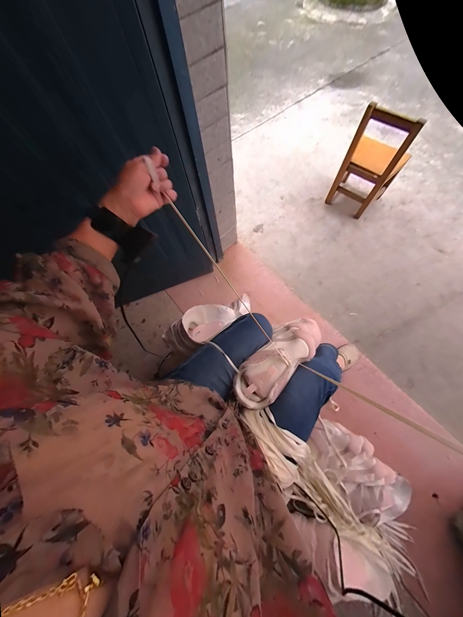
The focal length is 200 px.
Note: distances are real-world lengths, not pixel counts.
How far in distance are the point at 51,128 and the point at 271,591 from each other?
0.465 m

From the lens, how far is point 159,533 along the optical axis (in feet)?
0.532

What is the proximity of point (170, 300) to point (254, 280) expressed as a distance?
461 mm

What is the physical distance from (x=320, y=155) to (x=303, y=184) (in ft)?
1.269

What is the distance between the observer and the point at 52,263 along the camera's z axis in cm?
28.3

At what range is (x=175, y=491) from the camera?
0.645 ft

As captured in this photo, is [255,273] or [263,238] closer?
[255,273]

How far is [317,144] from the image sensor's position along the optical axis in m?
1.652

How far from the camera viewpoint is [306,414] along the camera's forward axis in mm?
459

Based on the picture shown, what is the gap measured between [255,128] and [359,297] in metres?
1.722

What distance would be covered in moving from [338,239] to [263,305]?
0.648 meters

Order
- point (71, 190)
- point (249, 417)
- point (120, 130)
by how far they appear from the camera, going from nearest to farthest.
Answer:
point (71, 190)
point (120, 130)
point (249, 417)

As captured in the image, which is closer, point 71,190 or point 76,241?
point 71,190

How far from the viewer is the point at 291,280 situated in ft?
3.624

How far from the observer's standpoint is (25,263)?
0.268 meters

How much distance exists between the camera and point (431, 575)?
668 millimetres

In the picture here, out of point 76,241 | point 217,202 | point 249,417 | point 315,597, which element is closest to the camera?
point 315,597

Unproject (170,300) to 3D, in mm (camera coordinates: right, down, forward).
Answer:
(-322, -44, 1080)

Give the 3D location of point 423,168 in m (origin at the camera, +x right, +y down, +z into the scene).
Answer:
(1.367, -0.994, 1.452)

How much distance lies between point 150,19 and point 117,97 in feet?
0.794

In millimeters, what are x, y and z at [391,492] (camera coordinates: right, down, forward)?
(571, 655, 726)

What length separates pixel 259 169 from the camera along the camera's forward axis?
1.506 metres

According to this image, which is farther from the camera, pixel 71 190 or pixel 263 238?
pixel 263 238
